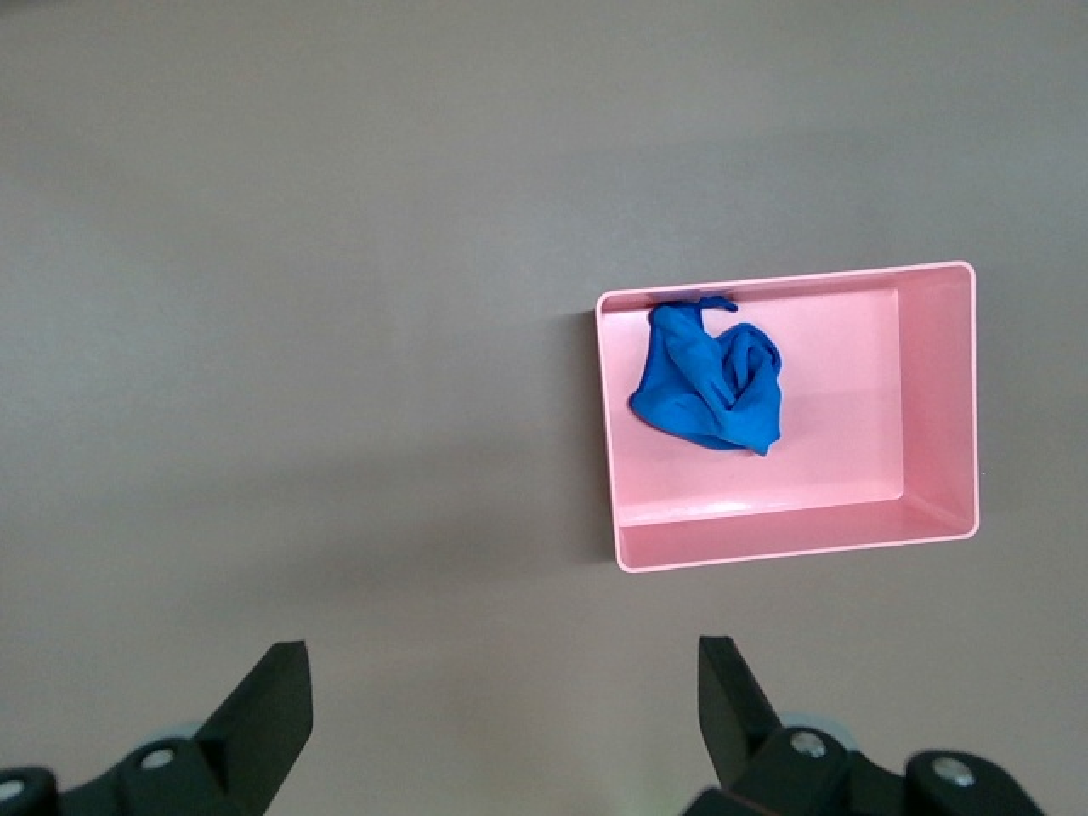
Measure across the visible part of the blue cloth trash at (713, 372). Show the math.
Physical size ≈ 12.5 cm
Edge pixels: (648, 357), (779, 387)
Size in the image = √((779 - 648)² + (387 - 357)²) = 134 px
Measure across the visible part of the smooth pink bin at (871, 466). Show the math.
Physical size ≈ 32.8 cm
Edge pixels: (607, 433), (975, 401)
Size in the image = √((975 - 607)² + (433 - 401)²) = 369 px
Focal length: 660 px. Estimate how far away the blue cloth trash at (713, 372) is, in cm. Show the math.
Depth = focal length · physical size / size in the image = 660 · 12.5 / 134 = 61.6 cm
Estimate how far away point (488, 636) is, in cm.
67.6
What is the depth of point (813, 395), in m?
0.656
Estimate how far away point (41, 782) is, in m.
0.098
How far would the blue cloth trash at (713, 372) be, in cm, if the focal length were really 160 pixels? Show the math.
Depth = focal length · physical size / size in the image = 160 · 12.5 / 134 = 14.9 cm
